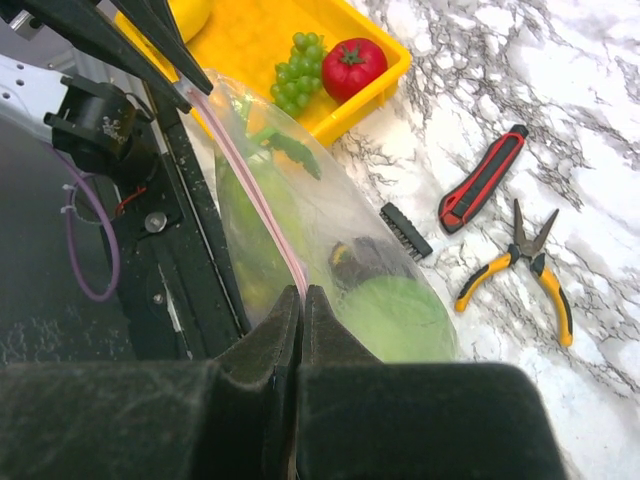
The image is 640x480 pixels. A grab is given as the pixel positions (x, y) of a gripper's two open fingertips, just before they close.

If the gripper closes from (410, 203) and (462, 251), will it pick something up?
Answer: No

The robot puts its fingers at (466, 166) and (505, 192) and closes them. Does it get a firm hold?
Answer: Yes

